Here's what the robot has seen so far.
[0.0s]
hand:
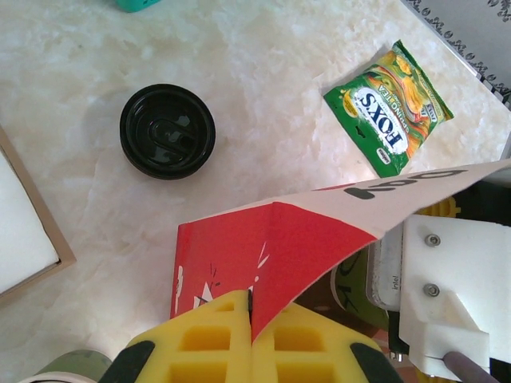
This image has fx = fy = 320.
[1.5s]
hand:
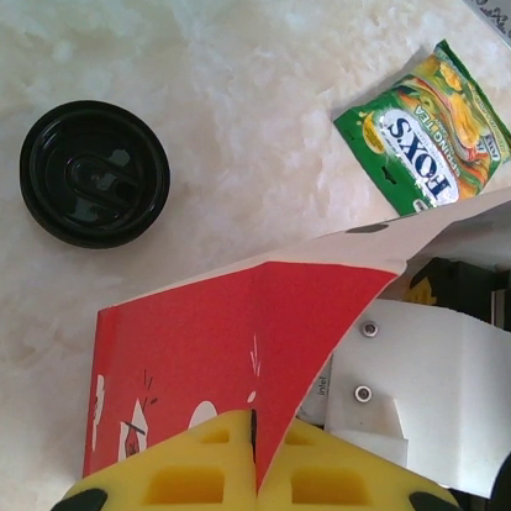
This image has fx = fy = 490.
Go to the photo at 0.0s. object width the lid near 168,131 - 0.09 metres
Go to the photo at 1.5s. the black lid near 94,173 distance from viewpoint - 0.31 metres
